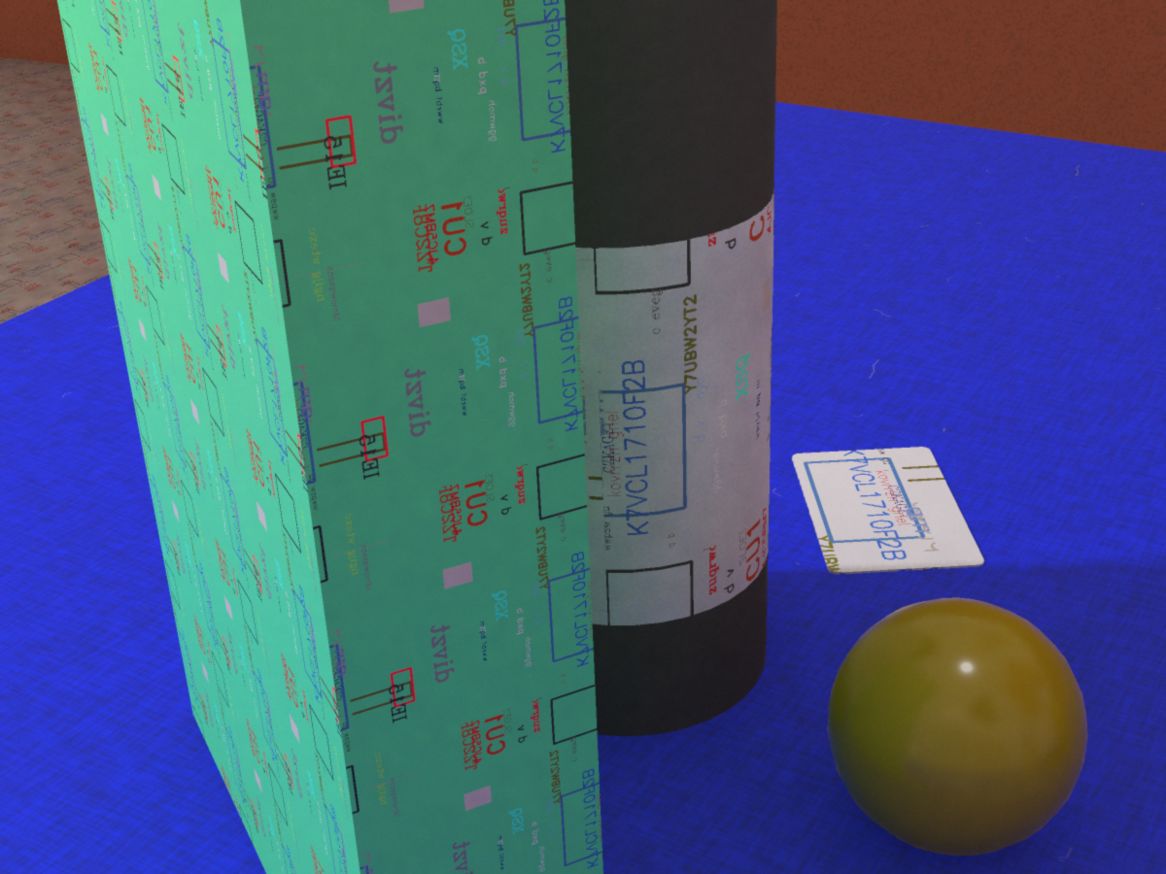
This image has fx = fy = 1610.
In this image, the depth of the point at <504, 10> is roughly twenty-five centimetres.
Out of the card seen at <884, 511> and the ball seen at <957, 726>, closest to the camera is the ball.
Seen from the camera, the point at <975, 784> lies at a depth of thirty-nine centimetres.
A straight line from the point at <876, 240> to the card seen at <884, 511> would be twenty-eight centimetres long.
From the viewpoint of this photo, the point at <1097, 722> is forty-eight centimetres away.
